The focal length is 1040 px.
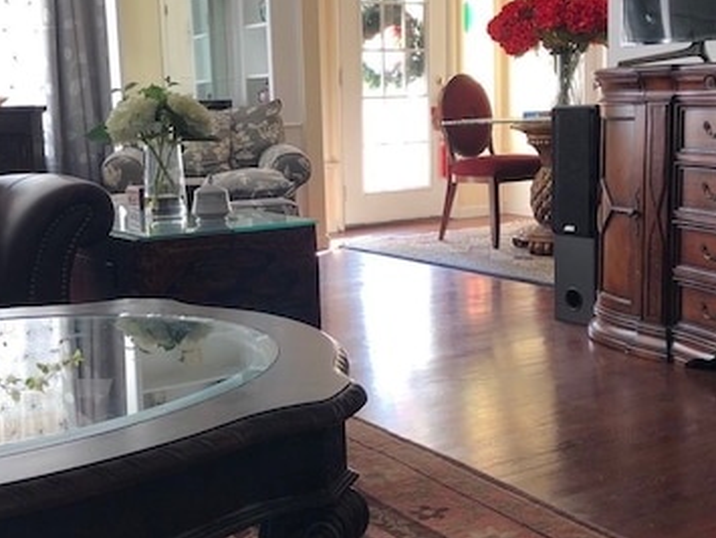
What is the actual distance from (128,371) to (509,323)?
8.90ft

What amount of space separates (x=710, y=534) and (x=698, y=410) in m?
0.87

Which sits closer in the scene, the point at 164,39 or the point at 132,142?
the point at 132,142

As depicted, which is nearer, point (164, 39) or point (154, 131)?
point (154, 131)

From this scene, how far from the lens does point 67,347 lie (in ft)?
5.44

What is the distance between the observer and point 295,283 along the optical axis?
3.15 meters

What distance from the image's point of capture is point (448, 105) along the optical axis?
6084mm

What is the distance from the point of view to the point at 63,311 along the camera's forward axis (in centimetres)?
189

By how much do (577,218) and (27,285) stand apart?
2.10 metres

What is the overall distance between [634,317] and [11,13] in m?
3.69

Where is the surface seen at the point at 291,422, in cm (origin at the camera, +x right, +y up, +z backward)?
(-7, -17, -114)

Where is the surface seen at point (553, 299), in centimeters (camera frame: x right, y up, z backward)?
(81, -13, -436)

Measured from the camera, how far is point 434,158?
750 centimetres

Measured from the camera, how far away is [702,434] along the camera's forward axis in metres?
2.68

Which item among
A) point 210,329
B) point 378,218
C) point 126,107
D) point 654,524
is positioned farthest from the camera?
point 378,218

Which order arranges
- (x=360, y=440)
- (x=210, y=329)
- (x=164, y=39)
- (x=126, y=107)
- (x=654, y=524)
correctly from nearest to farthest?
(x=210, y=329), (x=654, y=524), (x=360, y=440), (x=126, y=107), (x=164, y=39)

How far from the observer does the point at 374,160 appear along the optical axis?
23.8ft

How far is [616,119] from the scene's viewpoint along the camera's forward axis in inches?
139

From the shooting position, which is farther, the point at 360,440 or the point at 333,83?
the point at 333,83

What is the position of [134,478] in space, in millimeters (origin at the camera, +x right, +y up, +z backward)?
(-217, -203, -1007)

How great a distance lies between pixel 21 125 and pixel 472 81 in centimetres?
298

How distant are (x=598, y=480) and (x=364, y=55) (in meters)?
5.12

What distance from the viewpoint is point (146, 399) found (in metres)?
1.29
